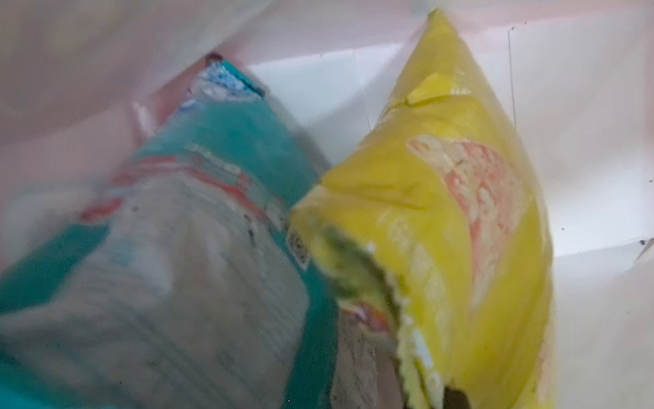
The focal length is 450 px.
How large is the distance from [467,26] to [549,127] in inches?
2.39

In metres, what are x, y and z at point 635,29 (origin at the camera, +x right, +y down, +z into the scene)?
(0.136, -0.072, 0.169)

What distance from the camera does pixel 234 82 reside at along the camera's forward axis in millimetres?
187

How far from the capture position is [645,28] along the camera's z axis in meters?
0.17

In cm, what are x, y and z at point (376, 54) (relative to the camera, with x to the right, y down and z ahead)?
(2.2, -6.1, 19.5)

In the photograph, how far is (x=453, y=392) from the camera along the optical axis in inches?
3.57

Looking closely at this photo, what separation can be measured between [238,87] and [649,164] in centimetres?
19.1

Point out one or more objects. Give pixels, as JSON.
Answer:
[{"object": "yellow packet", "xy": [435, 194]}]

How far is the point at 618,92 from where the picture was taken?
0.18 metres

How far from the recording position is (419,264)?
0.09 meters

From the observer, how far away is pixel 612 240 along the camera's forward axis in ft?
0.67

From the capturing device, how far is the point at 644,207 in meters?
0.20

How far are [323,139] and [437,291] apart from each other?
13.4cm

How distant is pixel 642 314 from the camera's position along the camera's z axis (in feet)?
0.61
